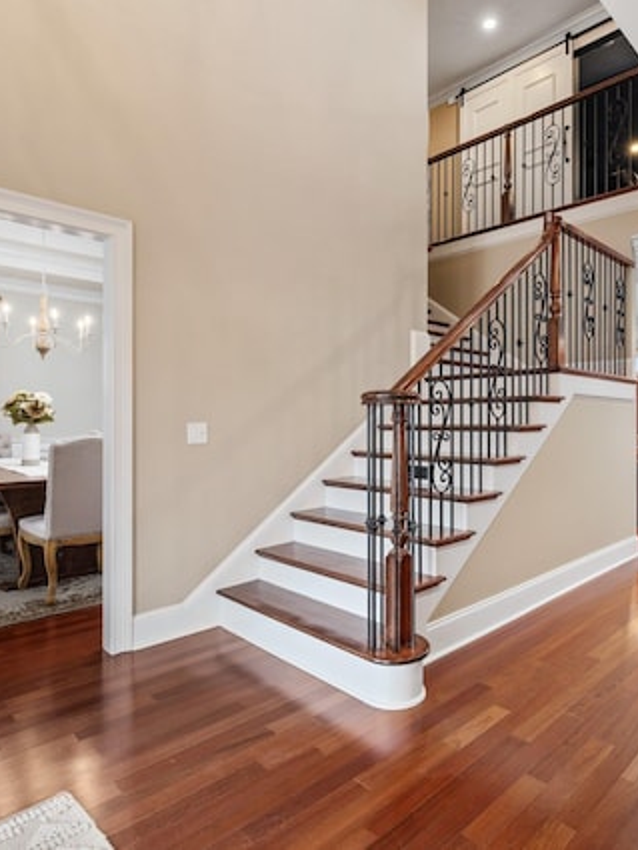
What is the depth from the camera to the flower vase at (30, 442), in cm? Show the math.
Edge pixels: (31, 425), (30, 465)
True size across the line of sight ~ 35.6 cm
Apparent size = sqrt((31 - 30)**2 + (465 - 425)**2) = 40 px
Focal length ~ 570 px
Distance = focal length * true size / apparent size = 570 * 35.6 / 40 = 507.3 cm
